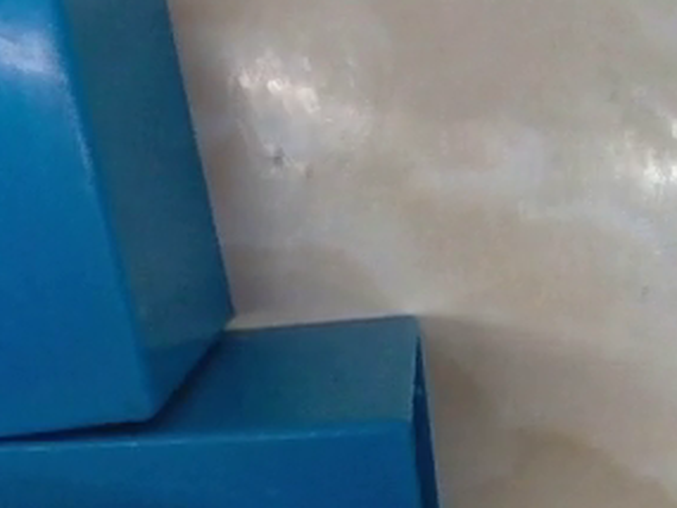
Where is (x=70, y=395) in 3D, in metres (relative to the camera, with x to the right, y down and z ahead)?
(-0.023, 0.012, 0.078)

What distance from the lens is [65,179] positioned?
0.073 metres

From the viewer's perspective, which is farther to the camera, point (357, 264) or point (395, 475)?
point (357, 264)

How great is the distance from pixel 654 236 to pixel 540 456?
27mm

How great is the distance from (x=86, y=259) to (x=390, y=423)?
0.028 metres

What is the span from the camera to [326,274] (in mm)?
104

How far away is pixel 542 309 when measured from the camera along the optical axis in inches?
4.03

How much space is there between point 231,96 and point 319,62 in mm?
10

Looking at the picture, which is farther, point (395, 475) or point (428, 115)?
point (428, 115)

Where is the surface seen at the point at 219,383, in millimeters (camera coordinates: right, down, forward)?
(-11, 12, 89)

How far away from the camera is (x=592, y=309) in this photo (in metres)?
0.102

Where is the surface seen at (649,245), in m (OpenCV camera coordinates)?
(0.031, -0.001, 0.100)

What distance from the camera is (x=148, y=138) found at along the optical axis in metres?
0.086

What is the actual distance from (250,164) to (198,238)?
1.1cm

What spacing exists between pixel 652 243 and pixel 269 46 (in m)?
0.044

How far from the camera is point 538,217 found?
3.96 inches

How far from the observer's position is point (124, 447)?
0.256 ft

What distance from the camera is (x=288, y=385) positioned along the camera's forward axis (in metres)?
0.087

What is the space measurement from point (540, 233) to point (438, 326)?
0.048 feet

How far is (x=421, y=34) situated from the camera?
0.098 meters
